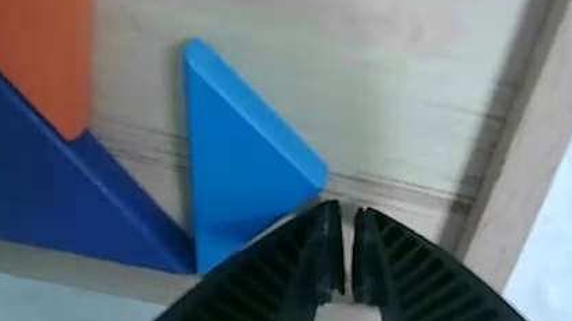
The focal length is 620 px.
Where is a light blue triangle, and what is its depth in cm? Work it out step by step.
Pixel: (240, 171)
Opposite edges: (187, 158), (313, 151)
Size in the image = √((313 - 187)² + (158 - 151)²) = 126 px
Physical size ≈ 2.3 cm
Depth = focal length × physical size / size in the image = 620 × 2.3 / 126 = 11.3 cm
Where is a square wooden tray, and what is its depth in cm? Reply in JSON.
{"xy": [569, 46], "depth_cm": 10.4}
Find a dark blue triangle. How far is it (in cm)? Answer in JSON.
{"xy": [17, 183], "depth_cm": 11.8}
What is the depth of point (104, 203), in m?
0.118
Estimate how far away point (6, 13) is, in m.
0.103
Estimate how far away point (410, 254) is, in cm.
11.0
